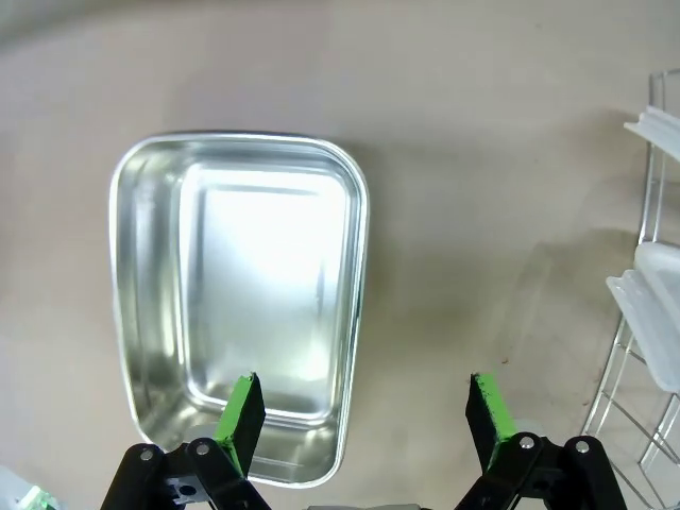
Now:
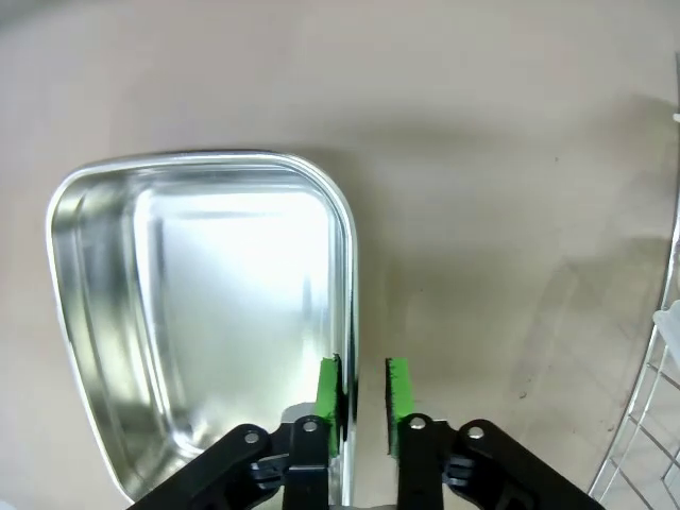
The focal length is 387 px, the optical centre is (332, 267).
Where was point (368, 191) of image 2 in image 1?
[380, 182]
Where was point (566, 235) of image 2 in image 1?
[542, 225]
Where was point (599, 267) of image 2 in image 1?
[571, 253]
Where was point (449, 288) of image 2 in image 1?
[444, 265]
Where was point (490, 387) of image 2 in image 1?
[476, 354]
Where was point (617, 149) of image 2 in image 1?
[588, 155]
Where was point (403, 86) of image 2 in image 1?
[412, 99]
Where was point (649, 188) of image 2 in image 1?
[616, 189]
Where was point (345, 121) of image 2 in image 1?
[365, 125]
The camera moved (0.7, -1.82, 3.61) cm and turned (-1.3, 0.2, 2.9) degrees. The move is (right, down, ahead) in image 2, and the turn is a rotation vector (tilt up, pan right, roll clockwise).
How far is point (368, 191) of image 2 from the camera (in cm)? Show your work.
In image 1: (380, 182)
Lens distortion: small
Without the rotation = (380, 182) rotated by (1.3, -0.2, -2.9) degrees = (374, 170)
Shift in y = 170 - 191 = -21 px
Pixels from centre = 170 - 267 = -97 px
Depth = (focal length × move down - pixels from centre × move ahead) / shift = (387 × (-1.82) - (-97) × 3.61) / (-21) = (-704.34 - (-350.17)) / (-21) = -354.17 / (-21) = 16.9 cm
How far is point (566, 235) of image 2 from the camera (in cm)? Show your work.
In image 1: (542, 225)
Lens distortion: too large to triangulate
Estimated depth ≈ 14.8 cm
